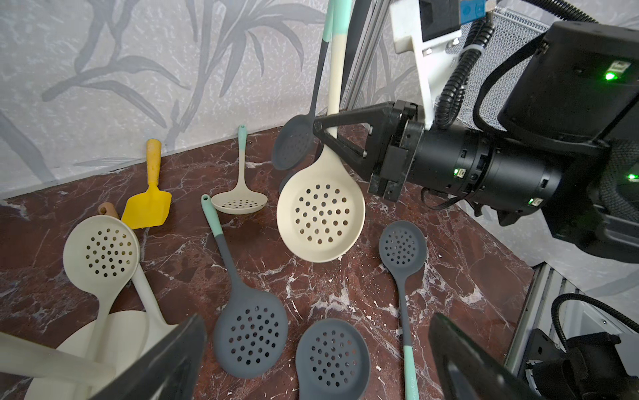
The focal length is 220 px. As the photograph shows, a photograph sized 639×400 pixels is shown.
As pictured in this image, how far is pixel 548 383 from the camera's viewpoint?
360mm

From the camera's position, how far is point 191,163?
1.642 feet

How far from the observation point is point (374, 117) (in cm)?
19.6

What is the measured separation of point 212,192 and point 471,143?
0.449 metres

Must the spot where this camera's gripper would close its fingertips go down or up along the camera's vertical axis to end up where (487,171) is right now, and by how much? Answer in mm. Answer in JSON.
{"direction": "up", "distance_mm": 71}

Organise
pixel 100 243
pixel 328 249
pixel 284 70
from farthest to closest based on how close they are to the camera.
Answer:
pixel 284 70
pixel 100 243
pixel 328 249

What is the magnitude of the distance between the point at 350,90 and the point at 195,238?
688 millimetres

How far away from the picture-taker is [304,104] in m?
0.725

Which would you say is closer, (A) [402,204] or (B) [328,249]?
(B) [328,249]

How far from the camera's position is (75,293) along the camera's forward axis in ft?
1.027

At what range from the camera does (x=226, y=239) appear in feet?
1.357

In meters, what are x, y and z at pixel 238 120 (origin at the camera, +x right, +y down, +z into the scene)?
(-0.214, -0.197, 0.601)

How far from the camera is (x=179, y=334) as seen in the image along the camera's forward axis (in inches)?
3.18

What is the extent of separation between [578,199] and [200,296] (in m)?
0.441

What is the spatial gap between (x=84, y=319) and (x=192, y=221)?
0.181 metres

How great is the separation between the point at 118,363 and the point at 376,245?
0.441 meters

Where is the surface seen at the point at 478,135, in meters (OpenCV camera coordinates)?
(0.132, -0.049, 0.185)

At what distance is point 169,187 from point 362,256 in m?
0.413

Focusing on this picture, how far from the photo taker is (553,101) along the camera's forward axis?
142 mm

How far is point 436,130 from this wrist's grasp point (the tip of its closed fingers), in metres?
0.172

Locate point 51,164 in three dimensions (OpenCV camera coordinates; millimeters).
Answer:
(-483, -58, 405)

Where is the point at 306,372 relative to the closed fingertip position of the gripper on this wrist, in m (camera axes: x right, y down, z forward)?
(-0.017, 0.178, 0.220)

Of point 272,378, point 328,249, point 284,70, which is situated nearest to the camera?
point 328,249

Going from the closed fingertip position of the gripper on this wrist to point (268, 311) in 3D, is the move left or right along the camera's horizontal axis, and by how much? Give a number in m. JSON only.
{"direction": "left", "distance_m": 0.070}

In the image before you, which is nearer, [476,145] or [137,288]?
[476,145]

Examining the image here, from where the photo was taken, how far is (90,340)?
278 millimetres
